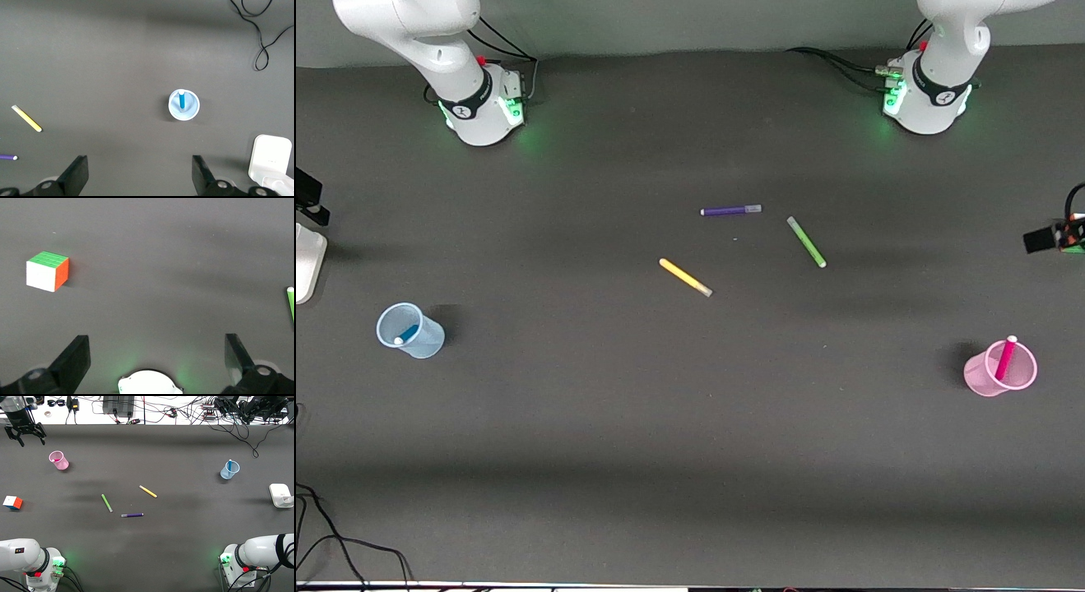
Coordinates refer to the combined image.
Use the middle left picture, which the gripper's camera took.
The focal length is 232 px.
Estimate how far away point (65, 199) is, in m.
0.472
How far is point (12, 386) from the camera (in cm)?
10.5
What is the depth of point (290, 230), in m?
0.461
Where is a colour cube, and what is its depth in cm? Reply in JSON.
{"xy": [47, 271], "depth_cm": 47.9}
